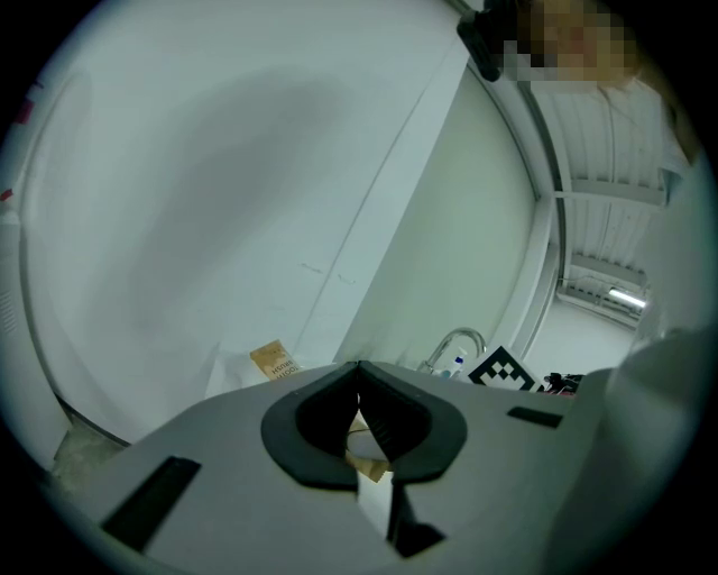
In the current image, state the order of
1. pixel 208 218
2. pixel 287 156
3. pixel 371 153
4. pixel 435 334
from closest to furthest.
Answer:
pixel 208 218 < pixel 287 156 < pixel 371 153 < pixel 435 334

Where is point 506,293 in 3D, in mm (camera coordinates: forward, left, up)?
(1111, -1201, -69)

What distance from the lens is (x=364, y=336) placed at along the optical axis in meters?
0.57

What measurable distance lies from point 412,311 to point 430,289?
119mm

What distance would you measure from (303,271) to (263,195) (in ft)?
0.47

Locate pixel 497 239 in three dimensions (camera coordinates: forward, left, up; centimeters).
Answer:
(83.0, -83.8, 27.4)

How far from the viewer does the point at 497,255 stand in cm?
87.2

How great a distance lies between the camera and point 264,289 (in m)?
0.27

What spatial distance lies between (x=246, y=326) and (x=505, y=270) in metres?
1.47

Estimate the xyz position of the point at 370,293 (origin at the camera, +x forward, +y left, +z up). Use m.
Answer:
(0.538, -0.040, -0.027)

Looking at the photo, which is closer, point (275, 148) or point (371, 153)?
point (275, 148)

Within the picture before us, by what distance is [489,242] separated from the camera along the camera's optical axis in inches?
31.22

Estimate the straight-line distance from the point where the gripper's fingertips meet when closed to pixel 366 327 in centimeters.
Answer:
46.6

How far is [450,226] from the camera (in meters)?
0.62

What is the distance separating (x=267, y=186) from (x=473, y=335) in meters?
0.51

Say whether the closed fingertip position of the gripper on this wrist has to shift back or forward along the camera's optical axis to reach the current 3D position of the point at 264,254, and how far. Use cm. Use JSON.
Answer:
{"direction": "forward", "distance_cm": 14.9}

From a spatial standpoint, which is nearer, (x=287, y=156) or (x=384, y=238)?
(x=287, y=156)

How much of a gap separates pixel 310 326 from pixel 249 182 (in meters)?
0.28

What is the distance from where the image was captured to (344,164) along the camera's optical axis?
10.58 inches

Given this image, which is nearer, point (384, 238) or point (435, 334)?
point (384, 238)

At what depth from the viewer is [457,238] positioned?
0.66 m

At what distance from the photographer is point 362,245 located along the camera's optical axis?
1.074ft

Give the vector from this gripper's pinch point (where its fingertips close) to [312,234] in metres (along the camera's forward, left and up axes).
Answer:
(0.173, 0.088, 0.143)

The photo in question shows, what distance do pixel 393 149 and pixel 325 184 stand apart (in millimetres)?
170

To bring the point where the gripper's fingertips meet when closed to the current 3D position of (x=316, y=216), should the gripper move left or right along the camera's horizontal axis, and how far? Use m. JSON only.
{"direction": "left", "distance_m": 0.080}

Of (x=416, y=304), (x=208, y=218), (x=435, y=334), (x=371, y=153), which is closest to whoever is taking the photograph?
(x=208, y=218)

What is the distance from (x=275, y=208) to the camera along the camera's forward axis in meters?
0.25
